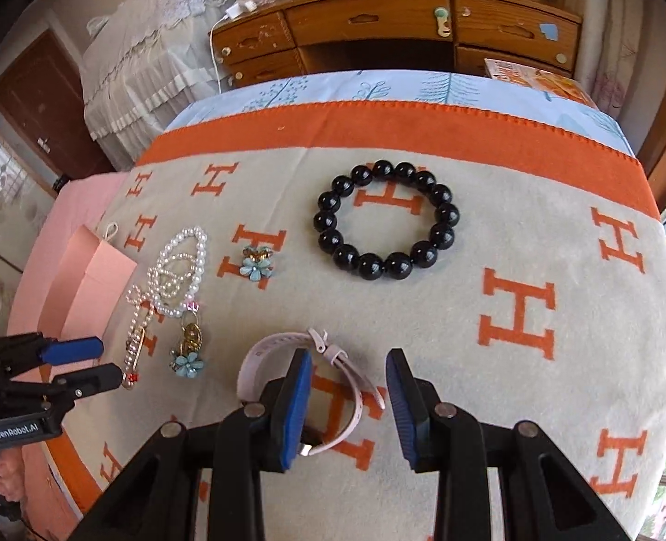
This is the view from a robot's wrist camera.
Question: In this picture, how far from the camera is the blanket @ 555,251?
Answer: 5.2 in

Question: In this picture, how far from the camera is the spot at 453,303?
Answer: 5.5 in

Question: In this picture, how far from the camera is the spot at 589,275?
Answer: 4.7 in

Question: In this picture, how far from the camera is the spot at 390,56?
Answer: 26.4 in

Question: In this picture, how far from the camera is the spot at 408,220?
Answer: 6.7 in

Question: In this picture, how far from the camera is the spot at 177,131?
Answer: 14.1 in

